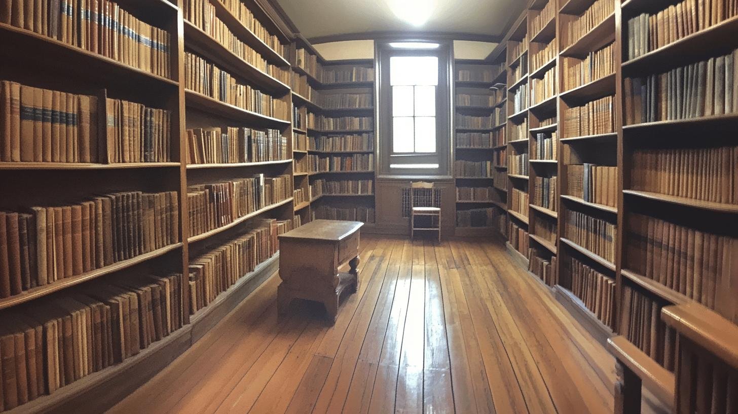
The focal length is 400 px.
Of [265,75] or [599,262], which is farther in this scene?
[265,75]

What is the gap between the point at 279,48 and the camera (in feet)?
15.0

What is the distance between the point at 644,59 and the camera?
2135 mm

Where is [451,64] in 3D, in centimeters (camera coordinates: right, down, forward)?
(131, -225, 638)

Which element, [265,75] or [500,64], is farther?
[500,64]

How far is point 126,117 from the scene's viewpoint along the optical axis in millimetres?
2004

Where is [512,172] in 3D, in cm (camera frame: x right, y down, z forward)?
(180, -44, 505)

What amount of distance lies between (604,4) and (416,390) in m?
2.76

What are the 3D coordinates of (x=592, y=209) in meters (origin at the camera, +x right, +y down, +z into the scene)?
(1.84, 0.02, 3.32)

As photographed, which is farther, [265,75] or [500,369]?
[265,75]

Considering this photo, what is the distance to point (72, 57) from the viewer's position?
1.76 m

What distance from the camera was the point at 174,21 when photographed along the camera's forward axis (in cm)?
231

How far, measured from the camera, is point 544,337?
2619 mm

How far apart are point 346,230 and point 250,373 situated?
1.35 metres

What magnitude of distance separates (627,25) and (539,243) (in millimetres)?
2373

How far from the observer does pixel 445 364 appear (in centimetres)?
228

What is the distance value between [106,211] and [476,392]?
1964 millimetres

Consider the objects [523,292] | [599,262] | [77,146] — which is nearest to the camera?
[77,146]

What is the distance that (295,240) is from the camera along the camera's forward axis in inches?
116

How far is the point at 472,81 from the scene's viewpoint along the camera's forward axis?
250 inches

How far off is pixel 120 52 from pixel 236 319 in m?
1.89

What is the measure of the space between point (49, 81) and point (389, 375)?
7.20 feet

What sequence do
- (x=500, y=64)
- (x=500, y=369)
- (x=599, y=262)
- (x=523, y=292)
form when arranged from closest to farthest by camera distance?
(x=500, y=369), (x=599, y=262), (x=523, y=292), (x=500, y=64)
